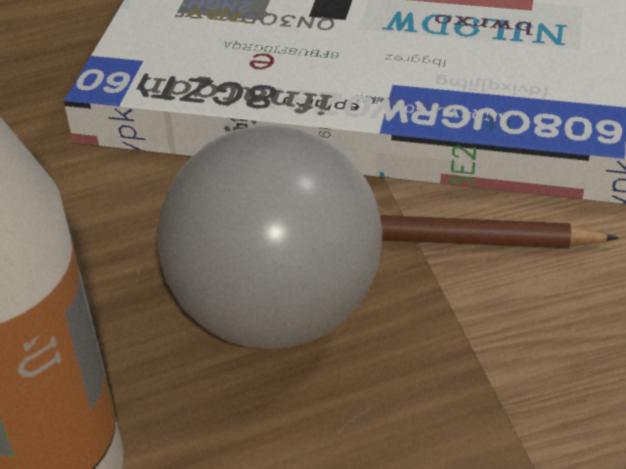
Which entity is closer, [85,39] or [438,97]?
[438,97]

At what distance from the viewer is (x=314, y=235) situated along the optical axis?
317 millimetres

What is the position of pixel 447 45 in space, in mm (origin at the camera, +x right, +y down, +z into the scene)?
(50, -71, 437)

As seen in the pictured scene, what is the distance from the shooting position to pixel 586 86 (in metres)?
0.415

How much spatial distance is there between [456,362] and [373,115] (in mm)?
100

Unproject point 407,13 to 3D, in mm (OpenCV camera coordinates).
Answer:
(37, -86, 453)

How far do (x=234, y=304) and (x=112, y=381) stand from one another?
0.056 meters

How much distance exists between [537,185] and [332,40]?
98mm

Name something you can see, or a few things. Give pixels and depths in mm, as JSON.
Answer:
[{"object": "pen", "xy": [488, 232], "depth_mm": 383}]

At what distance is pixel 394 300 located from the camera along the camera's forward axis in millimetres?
373

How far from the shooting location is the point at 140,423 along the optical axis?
34.1 cm

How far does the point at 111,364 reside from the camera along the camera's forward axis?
0.358 metres

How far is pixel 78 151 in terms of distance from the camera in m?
0.433

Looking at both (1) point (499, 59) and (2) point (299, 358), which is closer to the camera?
(2) point (299, 358)

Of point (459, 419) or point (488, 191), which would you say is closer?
point (459, 419)

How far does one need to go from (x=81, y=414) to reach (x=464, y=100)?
0.611 feet

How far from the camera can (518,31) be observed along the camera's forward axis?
441 millimetres

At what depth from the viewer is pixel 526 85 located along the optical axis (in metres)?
0.417
